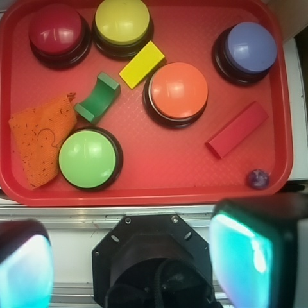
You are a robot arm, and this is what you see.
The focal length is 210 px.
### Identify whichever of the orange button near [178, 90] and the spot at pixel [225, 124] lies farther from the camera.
the spot at pixel [225, 124]

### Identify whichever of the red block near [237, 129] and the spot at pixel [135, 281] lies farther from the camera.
the red block near [237, 129]

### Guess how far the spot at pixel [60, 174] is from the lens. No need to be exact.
28 centimetres

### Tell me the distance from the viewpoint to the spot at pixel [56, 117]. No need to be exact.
25 centimetres

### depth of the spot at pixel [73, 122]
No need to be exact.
26 centimetres

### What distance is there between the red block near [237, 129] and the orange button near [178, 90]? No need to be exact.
10 centimetres

